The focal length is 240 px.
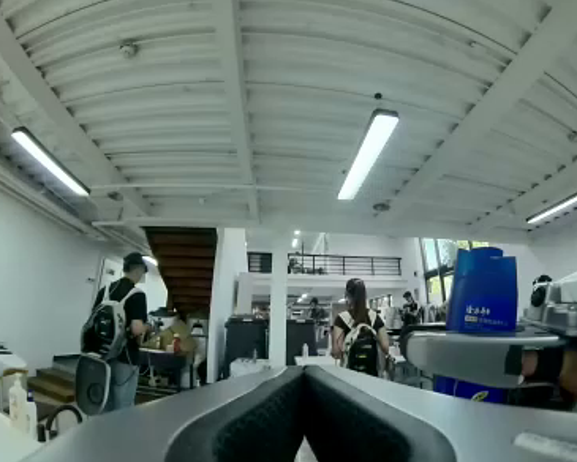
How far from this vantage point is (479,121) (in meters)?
1.517

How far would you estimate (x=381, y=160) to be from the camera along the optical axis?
232.6cm

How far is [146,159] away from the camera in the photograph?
2412 millimetres

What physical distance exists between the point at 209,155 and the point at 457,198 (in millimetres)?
3223

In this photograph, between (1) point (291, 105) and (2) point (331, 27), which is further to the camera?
(1) point (291, 105)

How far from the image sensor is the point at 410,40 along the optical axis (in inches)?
45.76

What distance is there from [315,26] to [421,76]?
80.8 cm

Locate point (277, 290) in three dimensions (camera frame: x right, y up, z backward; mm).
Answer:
(-151, -778, -3063)

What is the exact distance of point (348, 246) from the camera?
255.28 inches

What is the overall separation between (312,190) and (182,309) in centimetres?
404.0

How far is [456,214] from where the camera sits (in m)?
3.332

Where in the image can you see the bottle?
(482, 295)

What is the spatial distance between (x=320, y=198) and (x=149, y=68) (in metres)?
2.348

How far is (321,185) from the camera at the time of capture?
2.867 meters

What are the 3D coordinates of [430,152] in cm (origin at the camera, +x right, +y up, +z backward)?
(141.4, 81.1, -211.3)

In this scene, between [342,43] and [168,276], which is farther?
[168,276]

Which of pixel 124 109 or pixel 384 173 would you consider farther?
pixel 384 173

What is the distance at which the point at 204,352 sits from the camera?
3237 millimetres
